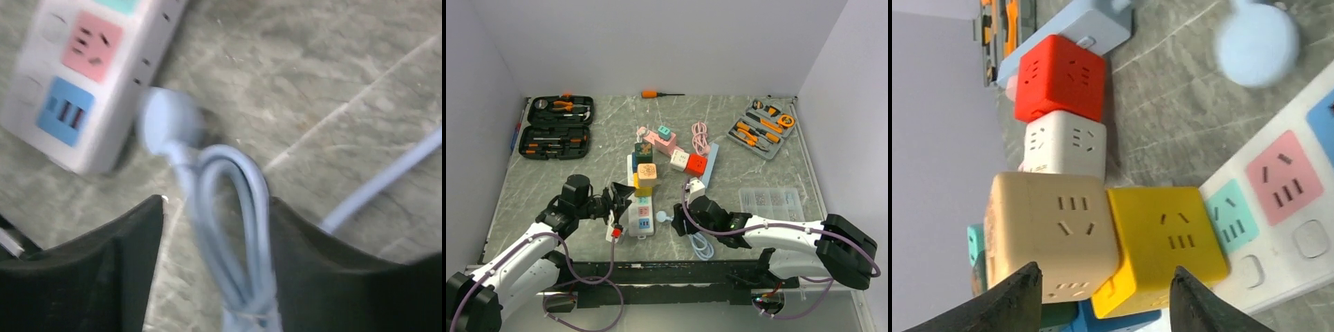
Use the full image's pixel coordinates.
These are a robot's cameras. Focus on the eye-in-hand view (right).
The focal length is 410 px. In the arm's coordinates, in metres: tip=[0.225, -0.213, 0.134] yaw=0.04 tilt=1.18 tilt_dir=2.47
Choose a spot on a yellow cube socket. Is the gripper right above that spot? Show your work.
Yellow cube socket: at (1162, 242)
Going straight down, the gripper lands at: (1281, 241)
Gap right in the image ≈ -0.044 m
Gap up in the image ≈ -0.007 m
Image right, in the arm's axes = (cos(yaw), sin(yaw)) = (cos(0.04), sin(0.04)) = (0.999, 0.040)
Image up, in the arm's axes = (-sin(yaw), cos(yaw)) = (-0.040, 0.999)
Move = gap right × image right + gap up × image up = -0.044 × (0.999, 0.040) + (-0.007) × (-0.040, 0.999) = (-0.044, -0.009) m
Target = tip + move = (0.225, -0.213) + (-0.044, -0.009) = (0.181, -0.222) m
Distance to move = √((-0.044)² + (-0.009)²) = 0.045 m
Lined up (within 0.02 m)? 0.045 ≥ 0.02, so no
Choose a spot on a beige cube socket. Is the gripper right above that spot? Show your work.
Beige cube socket: at (1050, 233)
Going straight down, the gripper lands at: (1281, 241)
Gap right in the image ≈ -0.053 m
Gap up in the image ≈ 0.003 m
Image right, in the arm's axes = (cos(yaw), sin(yaw)) = (cos(0.04), sin(0.04)) = (0.999, 0.040)
Image up, in the arm's axes = (-sin(yaw), cos(yaw)) = (-0.040, 0.999)
Move = gap right × image right + gap up × image up = -0.053 × (0.999, 0.040) + 0.003 × (-0.040, 0.999) = (-0.053, 0.001) m
Target = tip + move = (0.225, -0.213) + (-0.053, 0.001) = (0.172, -0.212) m
Distance to move = √((-0.053)² + 0.001²) = 0.053 m
Lined up (within 0.02 m)? 0.053 ≥ 0.02, so no
